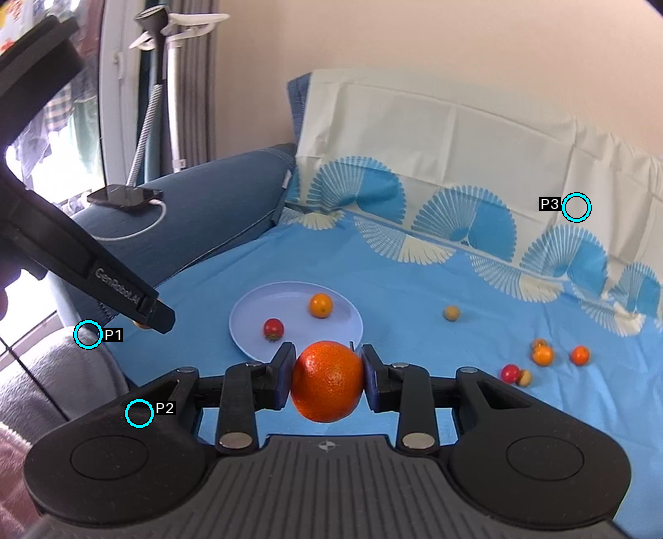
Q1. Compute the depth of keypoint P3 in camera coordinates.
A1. 22.5 in

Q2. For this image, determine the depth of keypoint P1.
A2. 12.3 in

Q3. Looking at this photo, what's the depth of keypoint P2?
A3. 2.4 in

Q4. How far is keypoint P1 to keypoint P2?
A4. 14.7 in

